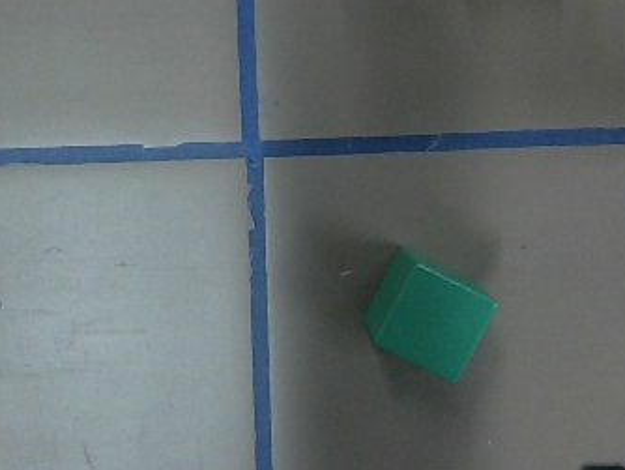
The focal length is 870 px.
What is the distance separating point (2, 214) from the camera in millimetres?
487

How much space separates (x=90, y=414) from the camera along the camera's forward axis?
51.3 cm

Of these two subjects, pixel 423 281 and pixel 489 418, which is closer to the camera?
pixel 423 281

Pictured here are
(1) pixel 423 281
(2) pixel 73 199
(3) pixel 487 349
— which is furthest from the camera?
(3) pixel 487 349

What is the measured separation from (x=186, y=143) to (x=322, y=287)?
0.115 m

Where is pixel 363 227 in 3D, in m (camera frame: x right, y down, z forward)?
(0.029, -0.005, 0.504)

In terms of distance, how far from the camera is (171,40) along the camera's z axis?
47.7cm

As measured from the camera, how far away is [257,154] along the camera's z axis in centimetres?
49.2

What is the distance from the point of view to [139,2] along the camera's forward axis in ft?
1.548

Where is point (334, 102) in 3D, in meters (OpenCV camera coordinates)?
(0.012, -0.075, 0.490)

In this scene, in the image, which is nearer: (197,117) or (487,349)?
(197,117)

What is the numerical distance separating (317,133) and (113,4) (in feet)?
0.445

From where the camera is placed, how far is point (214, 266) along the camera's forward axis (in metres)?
0.502

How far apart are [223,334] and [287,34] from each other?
17.7 cm

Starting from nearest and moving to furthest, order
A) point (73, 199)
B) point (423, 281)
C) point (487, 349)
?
point (423, 281) → point (73, 199) → point (487, 349)

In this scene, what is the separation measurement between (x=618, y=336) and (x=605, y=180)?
3.62 inches

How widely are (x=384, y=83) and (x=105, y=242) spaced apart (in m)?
0.184

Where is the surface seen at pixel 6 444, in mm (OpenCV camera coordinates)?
(-182, 125, 512)

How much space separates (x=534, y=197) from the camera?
1.668ft

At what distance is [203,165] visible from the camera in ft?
1.611

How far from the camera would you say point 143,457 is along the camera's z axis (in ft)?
1.705

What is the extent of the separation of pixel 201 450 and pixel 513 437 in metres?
0.185
